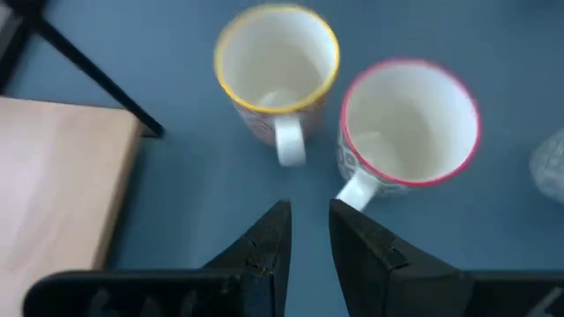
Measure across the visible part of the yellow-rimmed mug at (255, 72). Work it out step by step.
Physical size ~ 7.9 cm
Endpoints: (214, 57), (323, 97)
Size in pixels = sqrt((323 - 214)**2 + (97 - 57)**2) = 116 px
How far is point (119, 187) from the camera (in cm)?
24.3
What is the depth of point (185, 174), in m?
0.285
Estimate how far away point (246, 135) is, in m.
0.292
